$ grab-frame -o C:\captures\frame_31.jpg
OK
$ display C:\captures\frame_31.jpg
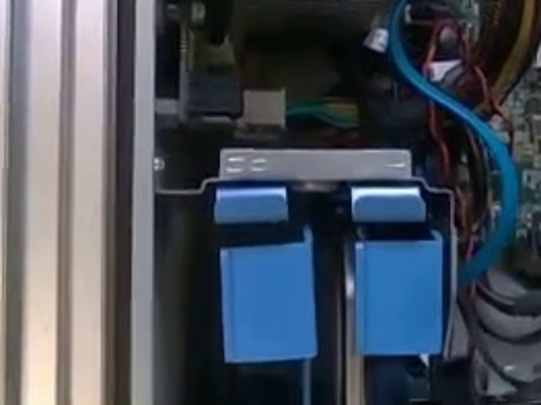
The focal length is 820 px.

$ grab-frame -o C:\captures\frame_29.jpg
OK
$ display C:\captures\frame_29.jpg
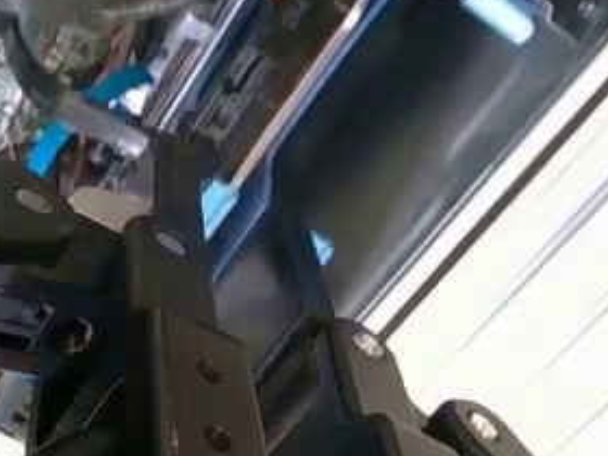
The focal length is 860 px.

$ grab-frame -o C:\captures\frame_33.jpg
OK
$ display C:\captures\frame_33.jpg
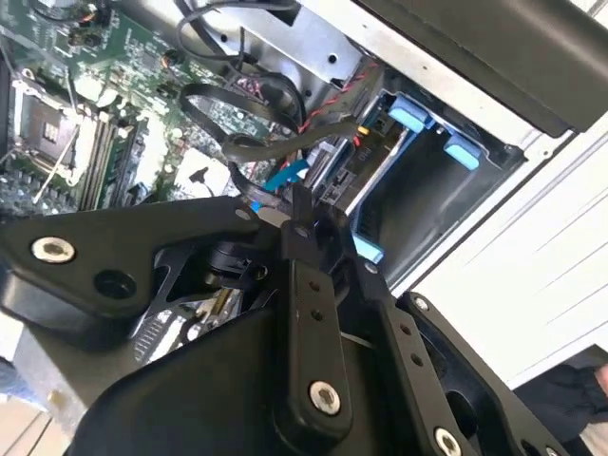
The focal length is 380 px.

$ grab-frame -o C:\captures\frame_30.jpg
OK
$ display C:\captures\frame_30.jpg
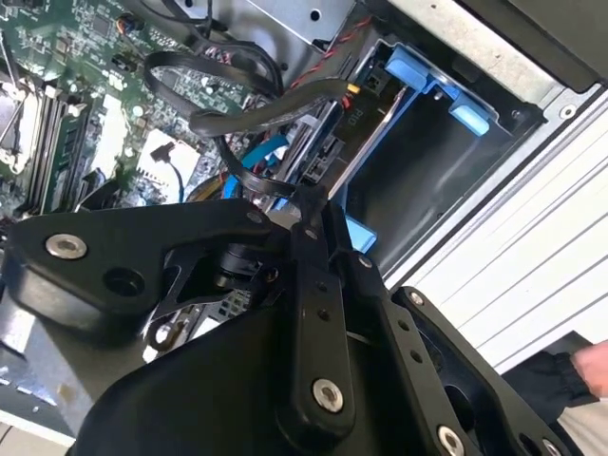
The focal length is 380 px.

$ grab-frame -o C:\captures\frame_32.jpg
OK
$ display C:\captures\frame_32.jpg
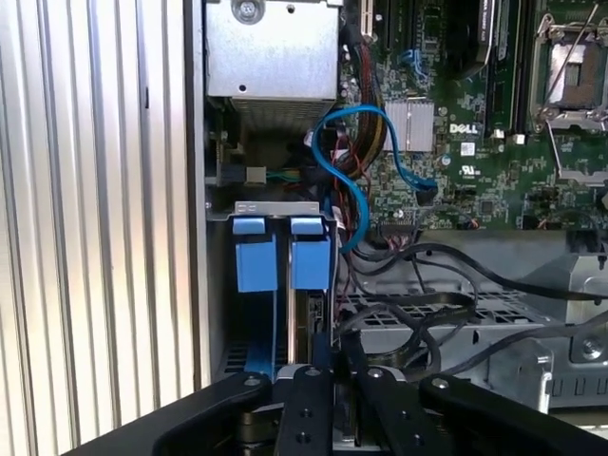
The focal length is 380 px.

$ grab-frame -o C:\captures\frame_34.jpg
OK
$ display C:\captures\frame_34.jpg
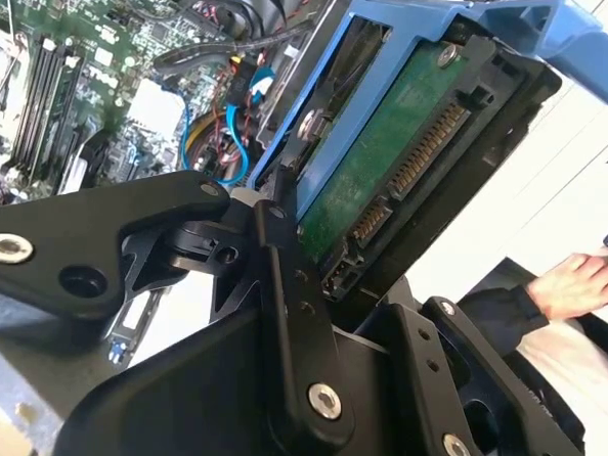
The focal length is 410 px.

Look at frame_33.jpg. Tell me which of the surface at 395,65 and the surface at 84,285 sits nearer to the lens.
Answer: The surface at 84,285.
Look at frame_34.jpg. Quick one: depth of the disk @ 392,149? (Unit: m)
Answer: 0.106 m.
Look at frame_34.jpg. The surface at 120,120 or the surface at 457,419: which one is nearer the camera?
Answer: The surface at 457,419.
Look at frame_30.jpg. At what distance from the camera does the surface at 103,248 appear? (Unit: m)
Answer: 0.077 m.
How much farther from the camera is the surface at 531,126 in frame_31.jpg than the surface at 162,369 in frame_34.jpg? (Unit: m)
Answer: 0.253 m.
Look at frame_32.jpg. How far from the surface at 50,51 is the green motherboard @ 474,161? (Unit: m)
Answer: 0.377 m.
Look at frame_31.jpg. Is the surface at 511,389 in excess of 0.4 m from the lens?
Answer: No.
